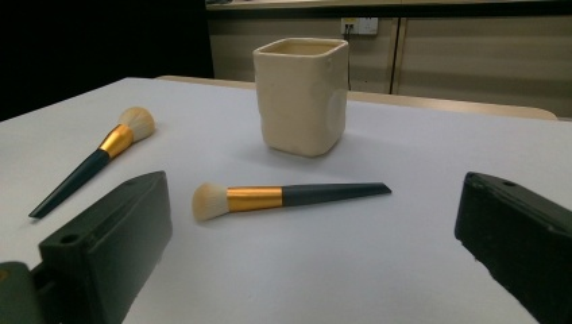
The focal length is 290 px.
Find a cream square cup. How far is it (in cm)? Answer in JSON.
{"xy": [301, 64], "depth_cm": 26.3}
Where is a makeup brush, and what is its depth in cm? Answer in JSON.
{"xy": [134, 130], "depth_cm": 36.9}
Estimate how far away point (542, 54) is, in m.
1.158
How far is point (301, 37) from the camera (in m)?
1.520
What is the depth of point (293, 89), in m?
0.280
